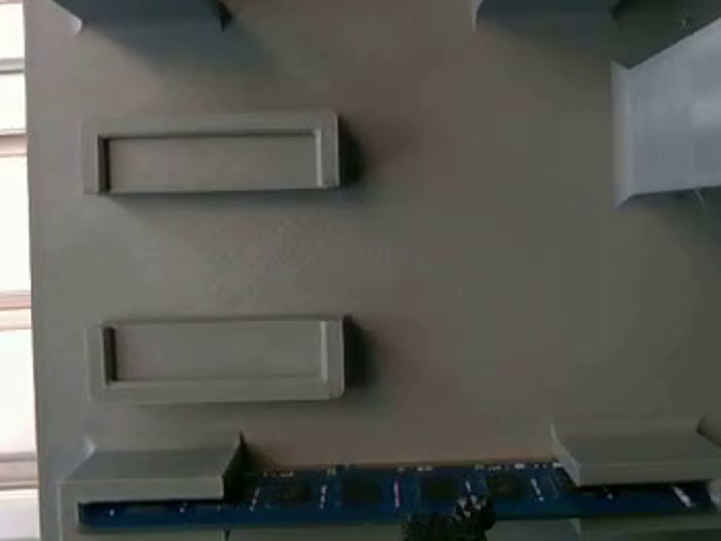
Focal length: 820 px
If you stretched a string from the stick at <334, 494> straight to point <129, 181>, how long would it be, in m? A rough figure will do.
Approximately 0.08 m.
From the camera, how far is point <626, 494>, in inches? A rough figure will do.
7 in or so.
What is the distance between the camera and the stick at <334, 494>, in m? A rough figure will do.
Roughly 0.18 m from the viewpoint.
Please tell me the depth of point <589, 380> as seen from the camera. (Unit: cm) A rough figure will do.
About 20 cm from the camera.
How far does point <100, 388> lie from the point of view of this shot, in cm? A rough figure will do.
It's 19 cm away.
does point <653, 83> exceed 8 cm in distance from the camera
yes
